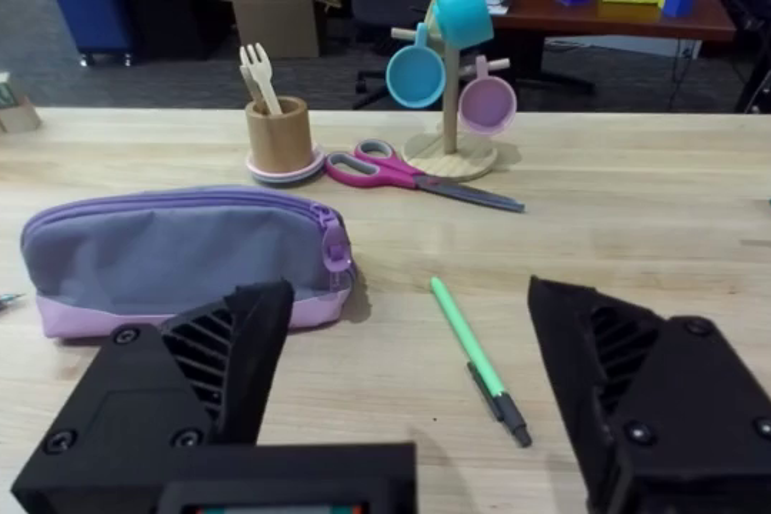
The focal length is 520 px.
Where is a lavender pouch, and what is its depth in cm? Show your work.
Position in the image: (184, 264)
Endpoints: (25, 268), (352, 252)
Size in the image = √((352 - 25)² + (268 - 252)²) = 327 px
Actual size ≈ 21.5 cm
Depth = focal length × actual size / size in the image = 520 × 21.5 / 327 = 34.2 cm
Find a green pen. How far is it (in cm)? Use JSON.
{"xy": [476, 356], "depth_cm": 34.5}
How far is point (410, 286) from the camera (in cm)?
40.7
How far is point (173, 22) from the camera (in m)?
3.06
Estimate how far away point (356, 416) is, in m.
0.32
